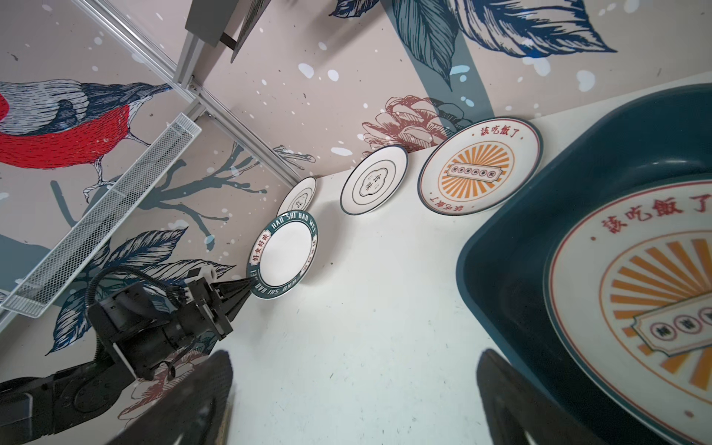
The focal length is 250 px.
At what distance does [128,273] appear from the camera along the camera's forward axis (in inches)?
23.38

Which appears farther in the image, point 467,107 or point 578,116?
point 467,107

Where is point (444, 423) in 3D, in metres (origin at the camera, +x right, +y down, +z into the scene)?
(0.089, 0.190, 0.247)

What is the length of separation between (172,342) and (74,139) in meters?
0.493

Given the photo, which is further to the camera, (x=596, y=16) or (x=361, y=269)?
(x=361, y=269)

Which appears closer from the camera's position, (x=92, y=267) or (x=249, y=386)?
(x=249, y=386)

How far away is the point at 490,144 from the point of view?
1.294 ft

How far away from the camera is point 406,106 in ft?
1.564

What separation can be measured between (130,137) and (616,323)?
34.90 inches

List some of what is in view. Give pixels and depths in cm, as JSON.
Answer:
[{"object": "orange sunburst plate", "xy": [479, 170], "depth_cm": 38.0}, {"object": "teal plastic bin", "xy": [501, 250], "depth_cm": 25.8}, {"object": "green-rimmed plate", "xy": [284, 261], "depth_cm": 51.6}]

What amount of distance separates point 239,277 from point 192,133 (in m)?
0.394

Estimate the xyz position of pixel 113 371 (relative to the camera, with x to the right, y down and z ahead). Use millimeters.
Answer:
(-331, 196, 341)

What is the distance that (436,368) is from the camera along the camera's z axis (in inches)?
10.91

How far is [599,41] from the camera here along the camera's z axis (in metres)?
0.296

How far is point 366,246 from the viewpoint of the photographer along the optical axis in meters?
0.466

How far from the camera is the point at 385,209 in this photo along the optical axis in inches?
19.16

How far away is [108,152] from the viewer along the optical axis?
1.889 ft

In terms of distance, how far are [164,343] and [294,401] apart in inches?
8.71
